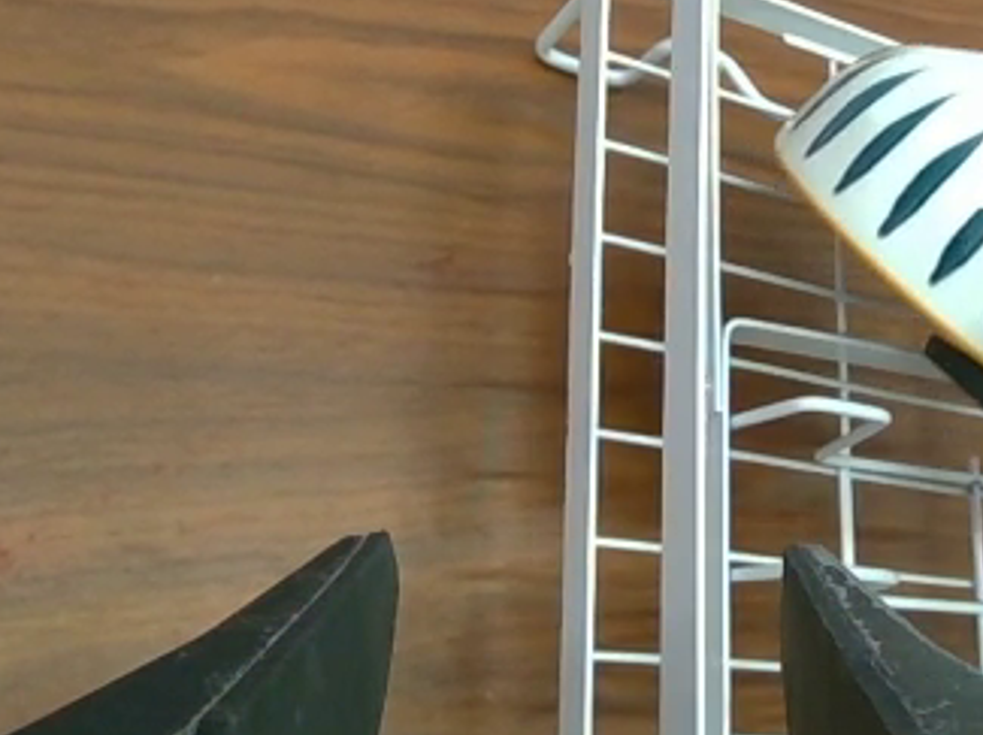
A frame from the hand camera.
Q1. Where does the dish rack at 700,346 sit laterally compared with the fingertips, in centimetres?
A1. Roughly 1.9 centimetres to the right for the dish rack at 700,346.

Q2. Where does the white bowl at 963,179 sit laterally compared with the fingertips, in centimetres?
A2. Roughly 7.8 centimetres to the right for the white bowl at 963,179.

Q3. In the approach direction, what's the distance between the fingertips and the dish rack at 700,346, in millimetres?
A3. 81 millimetres from the fingertips.

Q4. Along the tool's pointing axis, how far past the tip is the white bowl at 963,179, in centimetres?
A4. Around 12.2 centimetres to go.

